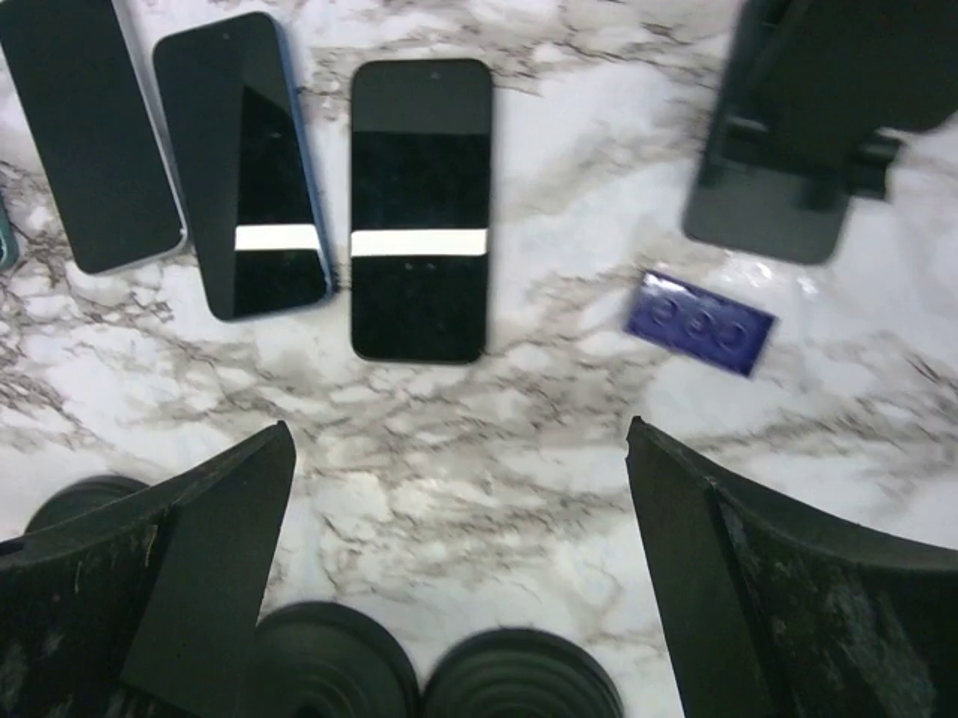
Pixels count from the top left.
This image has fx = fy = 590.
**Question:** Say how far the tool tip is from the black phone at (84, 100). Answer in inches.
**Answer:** 11.8 in.

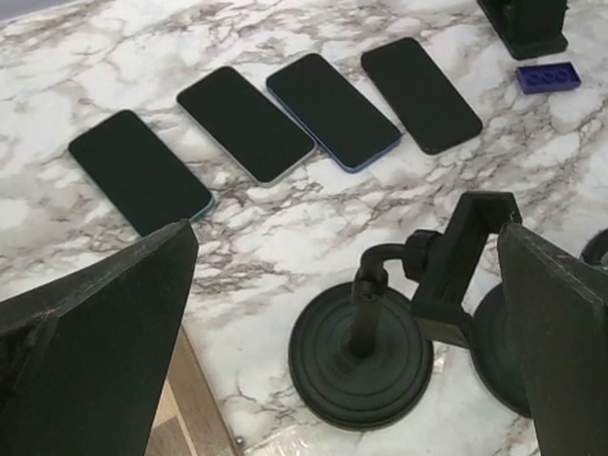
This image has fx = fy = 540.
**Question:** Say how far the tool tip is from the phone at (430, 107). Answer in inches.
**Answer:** 16.6 in.

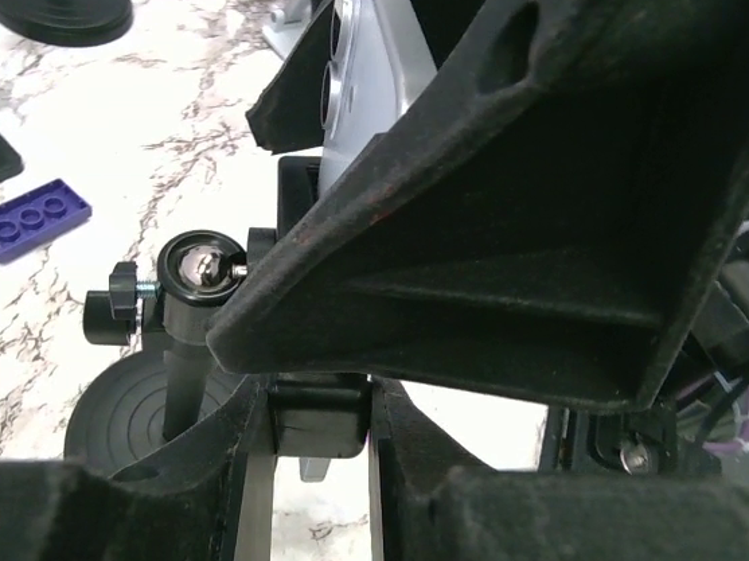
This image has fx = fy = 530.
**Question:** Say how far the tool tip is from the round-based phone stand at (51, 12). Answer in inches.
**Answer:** 17.4 in.

